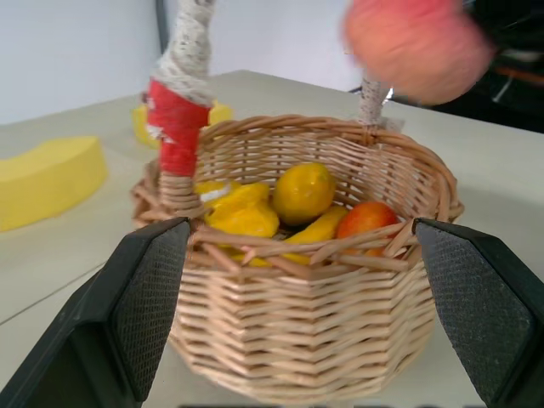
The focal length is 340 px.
### Need the closer of point column 327, row 159 and point column 159, row 320 to the camera.
point column 159, row 320

### Between the lemon @ column 303, row 191 and point column 327, row 159, what's the distance, in inches? A rough figure will do.
about 2 in

### What distance separates the lemon @ column 303, row 191 from the camera, in inches? A rough figure will do.
about 11 in

### Along the viewing direction, how far away is point column 180, row 95, in inches? A rough figure will do.
about 5 in

### hey which is further back, point column 291, row 162 or point column 223, row 248
point column 291, row 162

### Estimate the distance that separates point column 291, row 162 and point column 495, row 286. Give it in inches. A rough figure will do.
about 10 in

### How far from the camera would you say point column 324, row 320 is, in inches? A rough figure will do.
about 6 in

### Can you measure point column 180, row 95 to point column 324, row 320, in inches? A rough figure will do.
about 4 in

